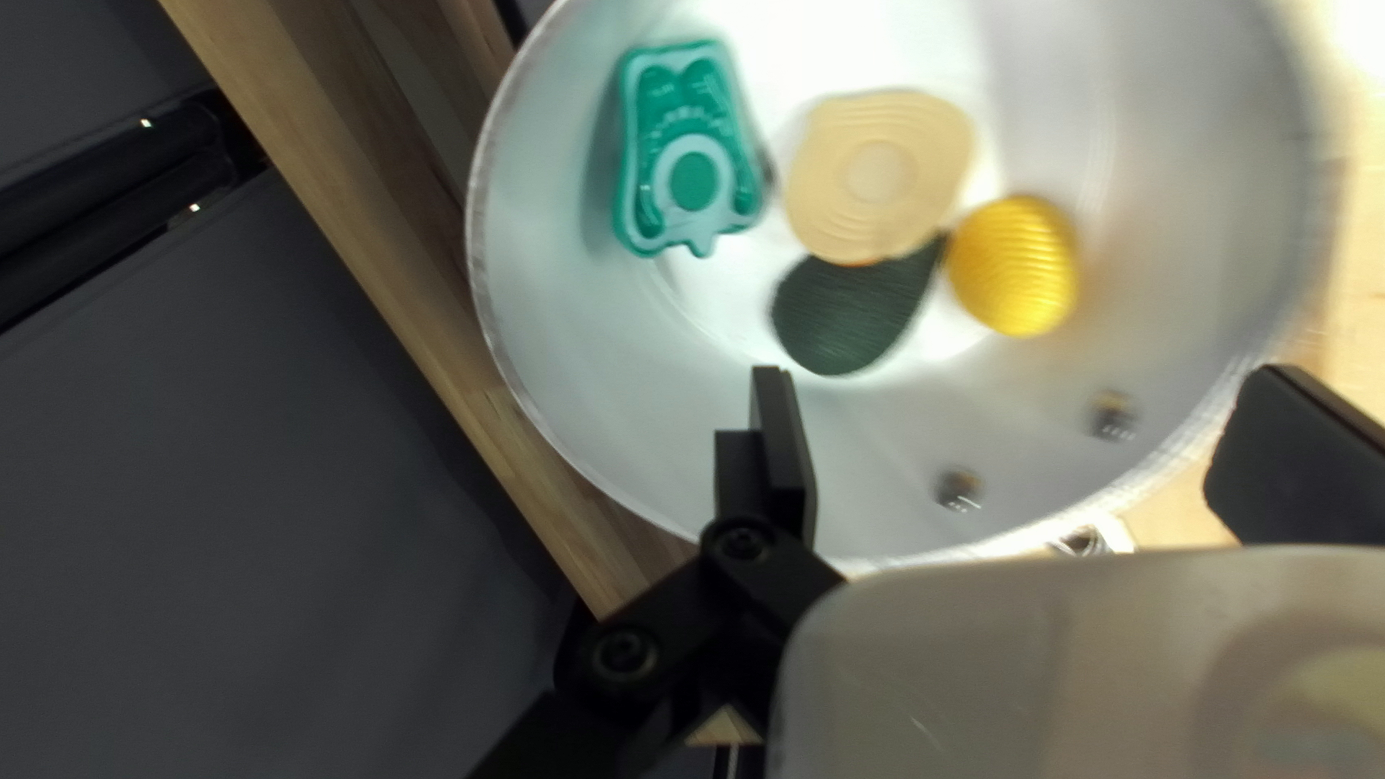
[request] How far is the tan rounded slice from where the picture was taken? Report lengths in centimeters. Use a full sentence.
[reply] Along the camera's viewing axis, the tan rounded slice is 24 centimeters out.
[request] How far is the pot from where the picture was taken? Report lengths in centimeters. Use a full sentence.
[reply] Along the camera's viewing axis, the pot is 26 centimeters out.
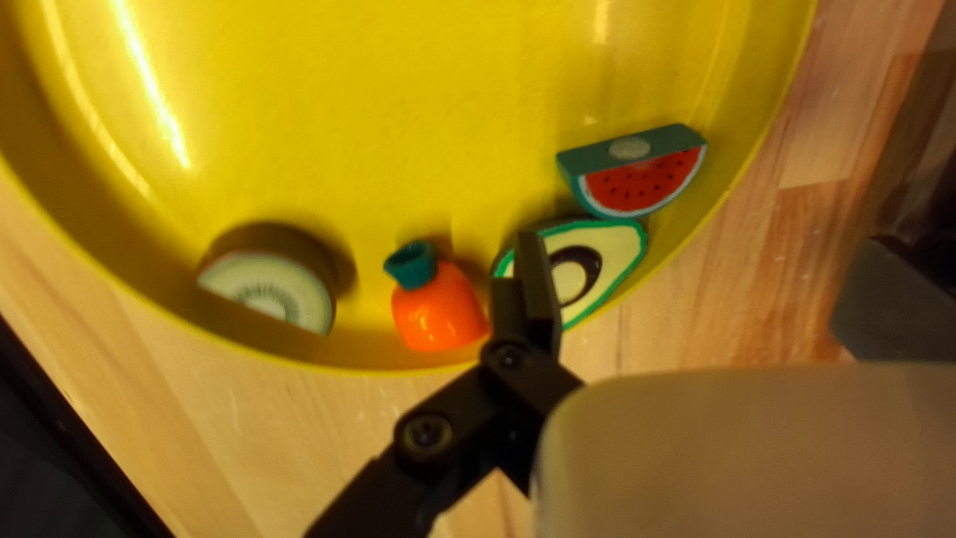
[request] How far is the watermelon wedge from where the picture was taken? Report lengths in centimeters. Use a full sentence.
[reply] Along the camera's viewing axis, the watermelon wedge is 19 centimeters out.
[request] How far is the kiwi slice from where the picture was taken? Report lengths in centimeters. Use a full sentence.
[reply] Along the camera's viewing axis, the kiwi slice is 19 centimeters out.
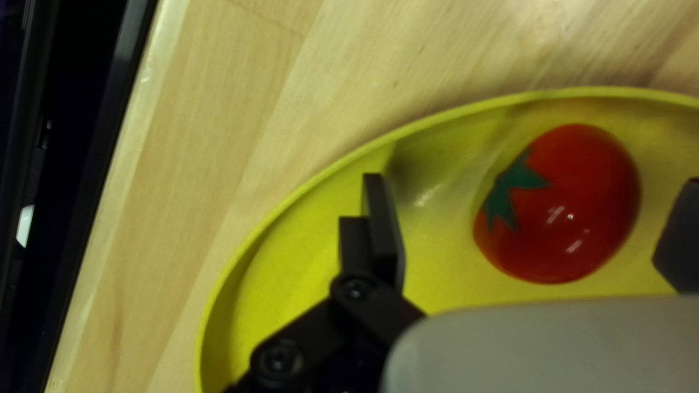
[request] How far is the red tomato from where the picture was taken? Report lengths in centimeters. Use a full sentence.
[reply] Along the camera's viewing axis, the red tomato is 15 centimeters out.
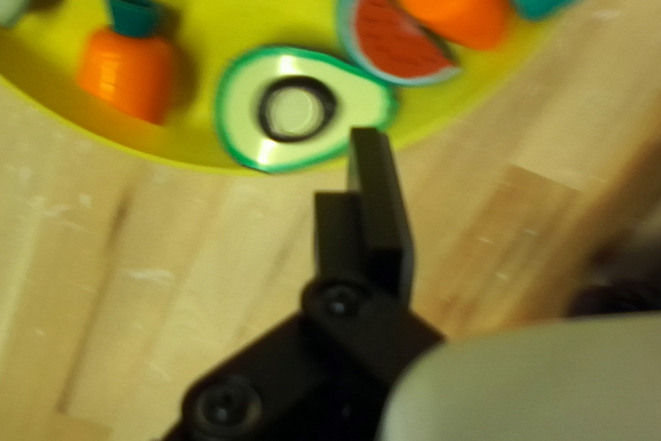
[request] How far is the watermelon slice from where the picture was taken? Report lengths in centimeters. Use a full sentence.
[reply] Along the camera's viewing axis, the watermelon slice is 26 centimeters out.
